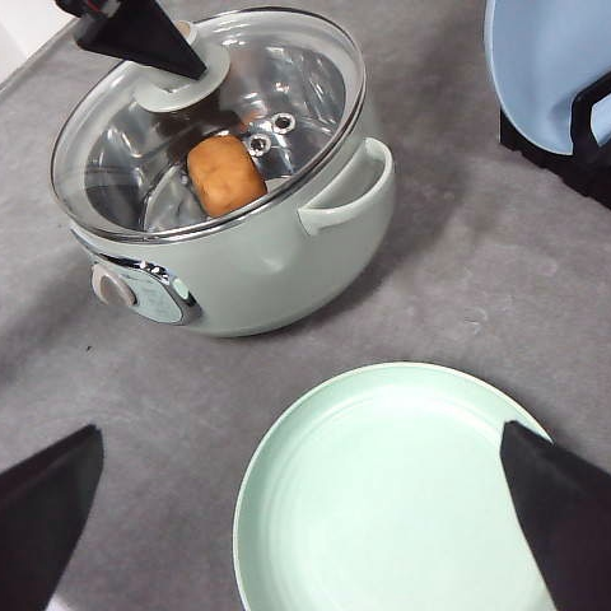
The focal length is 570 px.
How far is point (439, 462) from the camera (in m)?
0.360
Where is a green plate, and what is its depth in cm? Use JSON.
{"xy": [393, 495], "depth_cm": 35.9}
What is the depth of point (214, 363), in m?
0.460
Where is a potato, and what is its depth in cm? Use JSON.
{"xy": [225, 173], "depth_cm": 43.6}
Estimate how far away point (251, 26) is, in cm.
46.1
